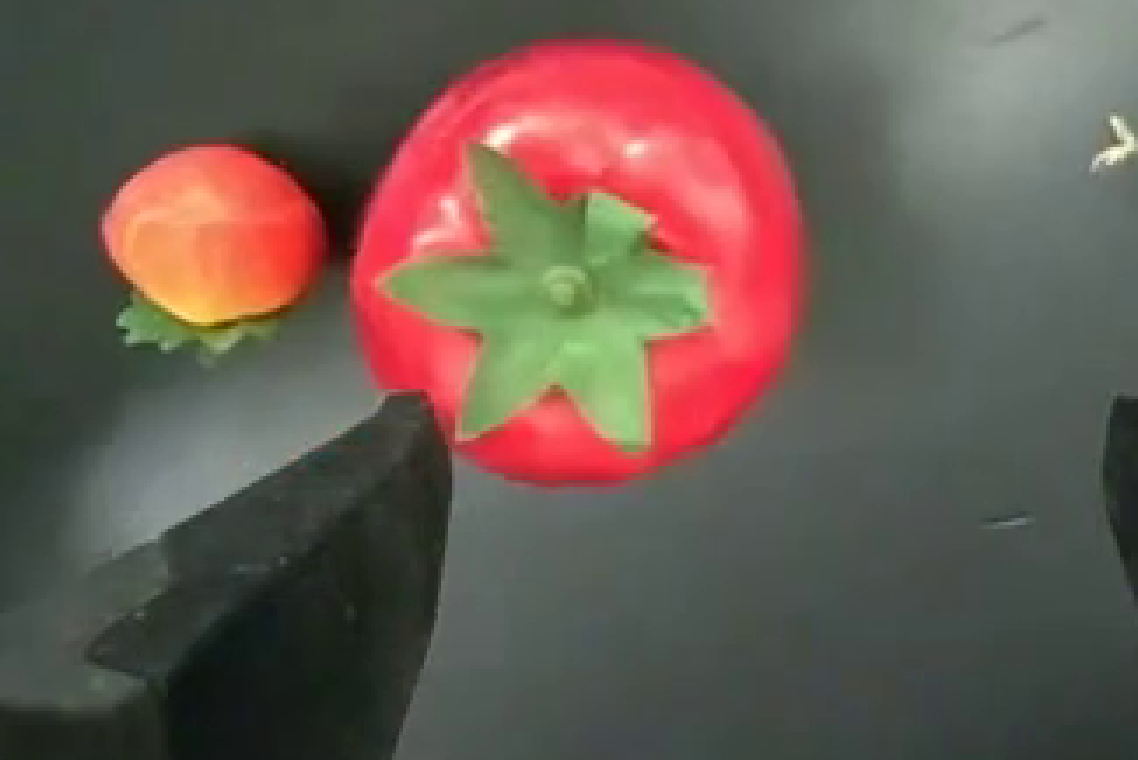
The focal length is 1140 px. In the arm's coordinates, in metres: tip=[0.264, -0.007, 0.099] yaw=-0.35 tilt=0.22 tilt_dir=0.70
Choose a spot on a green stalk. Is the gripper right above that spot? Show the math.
Green stalk: pixel (572, 260)
Where the gripper would land: (717, 330)
Offset right in the picture ≈ -0.020 m
Offset up in the picture ≈ 0.010 m
Picture right, in the arm's axes = (cos(yaw), sin(yaw)) = (cos(-0.35), sin(-0.35)) = (0.939, -0.343)
Picture up, in the arm's axes = (-sin(yaw), cos(yaw)) = (0.343, 0.939)
Move = offset right * picture right + offset up * picture up = -0.020 * (0.939, -0.343) + 0.010 * (0.343, 0.939) = (-0.015, 0.016) m
New position = tip + move = (0.264, -0.007) + (-0.015, 0.016) = (0.249, 0.009) m
Distance to move = sqrt((-0.015)^2 + 0.016^2) = 0.022 m
Lined up (within 0.02 m)? 0.022 >= 0.02, so no
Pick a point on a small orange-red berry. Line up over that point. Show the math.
Small orange-red berry: pixel (211, 236)
Where the gripper would land: (717, 330)
Offset right in the picture ≈ -0.076 m
Offset up in the picture ≈ 0.010 m
Picture right, in the arm's axes = (cos(yaw), sin(yaw)) = (cos(-0.35), sin(-0.35)) = (0.939, -0.343)
Picture up, in the arm's axes = (-sin(yaw), cos(yaw)) = (0.343, 0.939)
Move = offset right * picture right + offset up * picture up = -0.076 * (0.939, -0.343) + 0.010 * (0.343, 0.939) = (-0.068, 0.035) m
New position = tip + move = (0.264, -0.007) + (-0.068, 0.035) = (0.196, 0.028) m
Distance to move = sqrt((-0.068)^2 + 0.035^2) = 0.076 m
Lined up before the move (within 0.02 m)? 0.076 >= 0.02, so no
